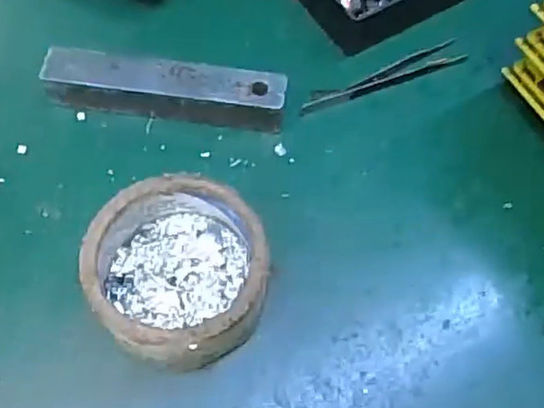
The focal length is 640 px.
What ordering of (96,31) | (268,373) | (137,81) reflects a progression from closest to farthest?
(268,373)
(137,81)
(96,31)

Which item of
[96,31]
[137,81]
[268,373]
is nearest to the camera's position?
[268,373]

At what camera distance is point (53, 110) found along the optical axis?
38.2cm

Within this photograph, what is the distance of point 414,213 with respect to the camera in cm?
36.0

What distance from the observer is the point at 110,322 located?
0.930 feet

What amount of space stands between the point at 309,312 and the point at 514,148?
0.16 m

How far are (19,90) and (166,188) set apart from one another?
13.7 cm

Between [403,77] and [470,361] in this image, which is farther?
[403,77]

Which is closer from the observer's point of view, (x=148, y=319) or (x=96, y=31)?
(x=148, y=319)

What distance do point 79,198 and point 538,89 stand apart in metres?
0.27

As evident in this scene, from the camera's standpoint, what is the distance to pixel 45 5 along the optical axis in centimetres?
42.3

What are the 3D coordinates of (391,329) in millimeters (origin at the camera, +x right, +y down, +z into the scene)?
(63, 65, 332)

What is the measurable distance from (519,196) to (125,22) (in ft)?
0.89

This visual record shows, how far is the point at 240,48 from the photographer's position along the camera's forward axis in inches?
16.05

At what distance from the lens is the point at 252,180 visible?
1.204ft

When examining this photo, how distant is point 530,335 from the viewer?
330 mm

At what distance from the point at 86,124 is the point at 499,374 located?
0.27m

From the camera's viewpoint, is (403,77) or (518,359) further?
(403,77)

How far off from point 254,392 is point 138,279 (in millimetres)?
82

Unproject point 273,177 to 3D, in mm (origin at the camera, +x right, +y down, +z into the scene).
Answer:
(1, -15, 367)

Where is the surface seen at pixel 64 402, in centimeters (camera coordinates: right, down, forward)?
(-10.0, 9.6, 30.9)

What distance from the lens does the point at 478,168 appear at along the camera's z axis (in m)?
0.38

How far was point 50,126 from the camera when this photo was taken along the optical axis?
0.38 meters
